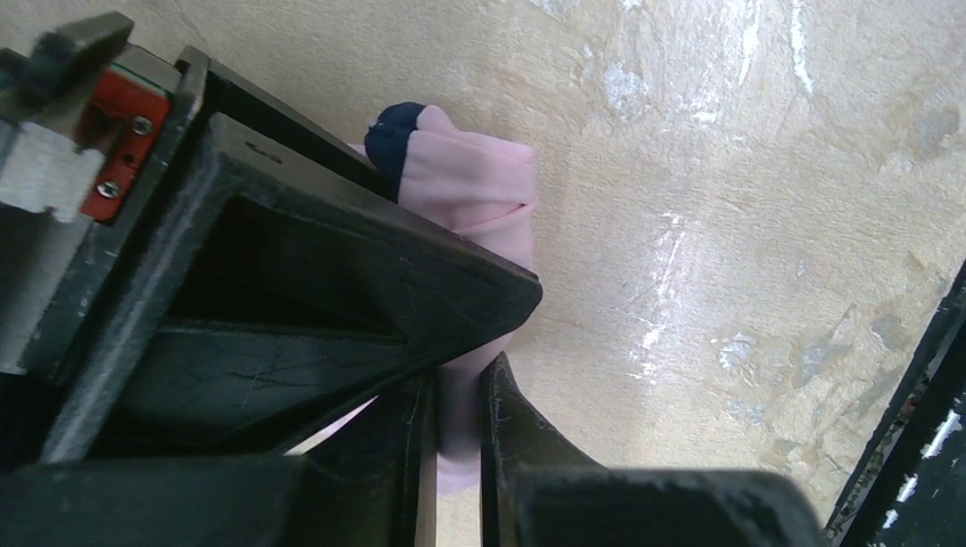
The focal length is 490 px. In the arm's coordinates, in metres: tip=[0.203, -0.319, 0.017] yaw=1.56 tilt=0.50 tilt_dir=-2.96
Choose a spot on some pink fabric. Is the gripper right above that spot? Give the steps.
Pink fabric: at (479, 194)
Where the gripper would land: (470, 340)
Offset right in the image ≈ 0.006 m
Offset up in the image ≈ 0.052 m
Image right, in the arm's axes = (cos(yaw), sin(yaw)) = (cos(1.56), sin(1.56)) = (0.011, 1.000)
Image up, in the arm's axes = (-sin(yaw), cos(yaw)) = (-1.000, 0.011)
Move = offset right · image right + offset up · image up = 0.006 · (0.011, 1.000) + 0.052 · (-1.000, 0.011) = (-0.052, 0.007) m
New position = tip + move = (0.203, -0.319) + (-0.052, 0.007) = (0.151, -0.312) m
Length of the move = √((-0.052)² + 0.007²) = 0.052 m
Lined up (within 0.02 m)? 0.052 ≥ 0.02, so no
